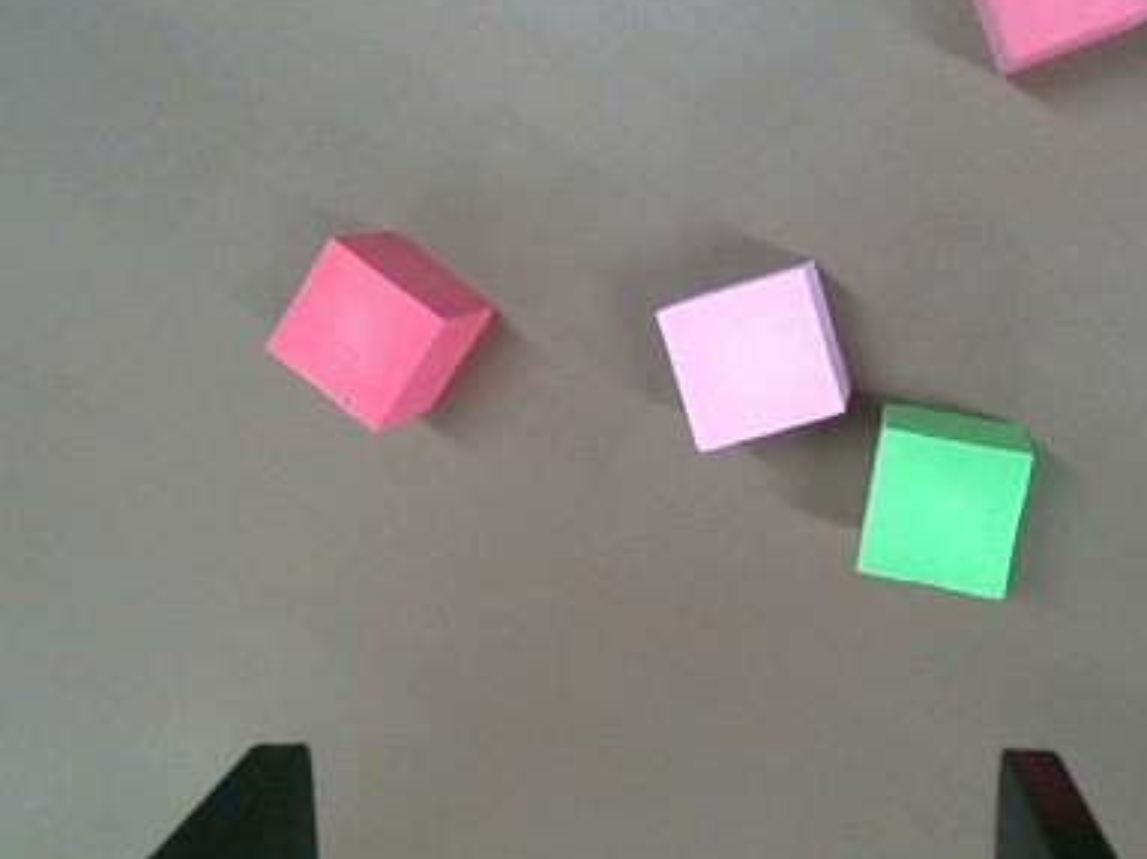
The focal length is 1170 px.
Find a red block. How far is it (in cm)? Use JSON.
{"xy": [381, 330], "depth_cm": 49.0}
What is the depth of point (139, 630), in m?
0.604
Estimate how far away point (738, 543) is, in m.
0.543
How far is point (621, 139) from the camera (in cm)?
52.0
